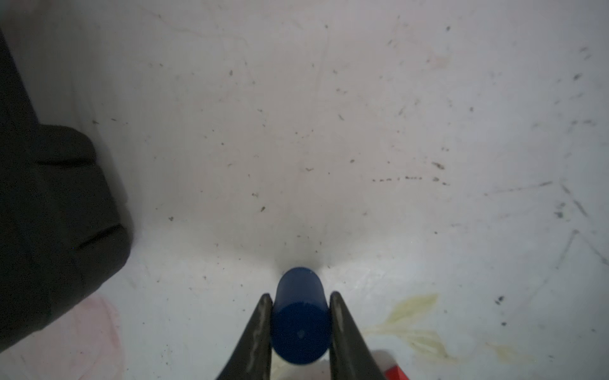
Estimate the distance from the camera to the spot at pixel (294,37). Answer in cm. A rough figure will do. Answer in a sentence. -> In this image, the depth of the spot at pixel (294,37) is roughly 9 centimetres.
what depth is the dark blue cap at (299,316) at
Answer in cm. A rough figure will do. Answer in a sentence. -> The depth of the dark blue cap at (299,316) is 8 centimetres.
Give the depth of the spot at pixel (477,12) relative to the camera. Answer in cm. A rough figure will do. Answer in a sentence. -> From the look of it, the spot at pixel (477,12) is 8 centimetres from the camera.
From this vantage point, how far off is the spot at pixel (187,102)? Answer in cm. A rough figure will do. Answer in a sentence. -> From where the picture was taken, the spot at pixel (187,102) is about 10 centimetres away.
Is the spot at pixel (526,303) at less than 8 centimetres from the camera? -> nope
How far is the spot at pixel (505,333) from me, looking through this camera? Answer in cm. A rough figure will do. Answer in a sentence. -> Along the camera's viewing axis, the spot at pixel (505,333) is 11 centimetres out.
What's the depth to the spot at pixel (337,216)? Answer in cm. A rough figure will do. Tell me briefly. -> The spot at pixel (337,216) sits 11 centimetres from the camera.
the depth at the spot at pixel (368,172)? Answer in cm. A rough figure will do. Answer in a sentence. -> The range from the camera to the spot at pixel (368,172) is 10 centimetres.
